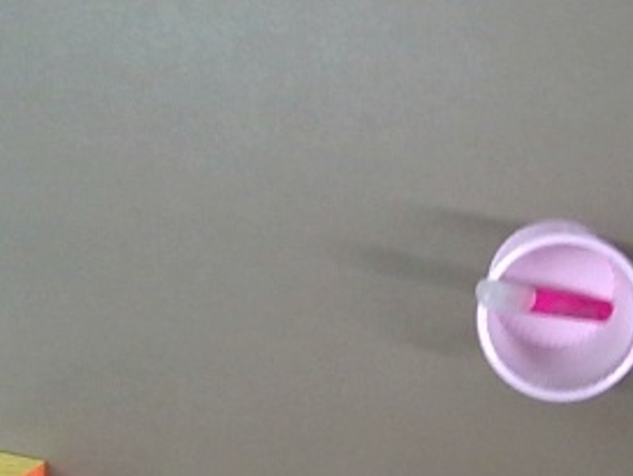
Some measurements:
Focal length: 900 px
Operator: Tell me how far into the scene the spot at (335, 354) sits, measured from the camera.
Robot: 23.1 inches
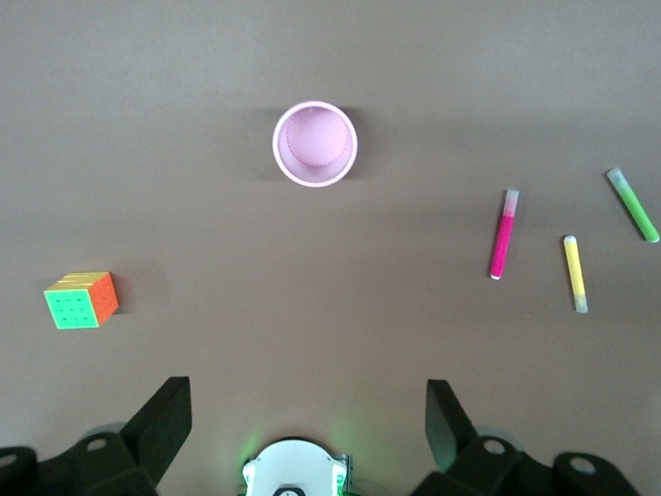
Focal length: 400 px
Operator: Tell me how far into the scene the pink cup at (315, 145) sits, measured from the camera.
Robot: 20.3 inches
